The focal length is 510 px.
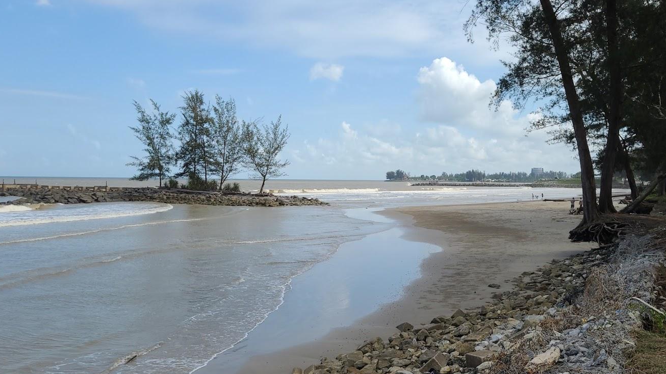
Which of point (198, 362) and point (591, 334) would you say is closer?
point (591, 334)

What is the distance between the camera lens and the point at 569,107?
1623 cm

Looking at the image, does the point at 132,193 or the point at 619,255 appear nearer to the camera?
the point at 619,255

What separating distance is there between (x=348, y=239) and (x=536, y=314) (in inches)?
536

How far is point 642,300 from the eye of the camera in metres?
6.04

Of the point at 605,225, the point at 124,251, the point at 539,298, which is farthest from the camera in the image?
the point at 124,251

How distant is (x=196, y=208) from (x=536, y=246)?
30.5 meters

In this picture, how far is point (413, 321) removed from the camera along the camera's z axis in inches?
347

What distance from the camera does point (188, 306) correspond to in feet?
33.8

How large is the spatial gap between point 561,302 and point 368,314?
133 inches

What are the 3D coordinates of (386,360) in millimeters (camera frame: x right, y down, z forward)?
(689, 2218, 6436)

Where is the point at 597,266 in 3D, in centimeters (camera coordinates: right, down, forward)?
(562, 170, 1058)

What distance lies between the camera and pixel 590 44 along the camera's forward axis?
54.2 feet

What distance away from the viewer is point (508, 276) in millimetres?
12149

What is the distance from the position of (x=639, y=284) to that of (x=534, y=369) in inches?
152

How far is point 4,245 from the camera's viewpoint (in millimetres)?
18497

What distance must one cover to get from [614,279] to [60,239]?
1980 centimetres

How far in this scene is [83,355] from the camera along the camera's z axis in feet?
24.7

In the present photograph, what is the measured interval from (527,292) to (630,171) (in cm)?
1754

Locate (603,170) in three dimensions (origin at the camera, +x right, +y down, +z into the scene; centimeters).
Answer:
(887, -52, 1643)

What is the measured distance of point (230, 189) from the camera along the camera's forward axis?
52126mm

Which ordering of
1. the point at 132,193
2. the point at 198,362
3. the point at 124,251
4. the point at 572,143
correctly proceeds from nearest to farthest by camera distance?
the point at 198,362, the point at 124,251, the point at 572,143, the point at 132,193

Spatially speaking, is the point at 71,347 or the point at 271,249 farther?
the point at 271,249
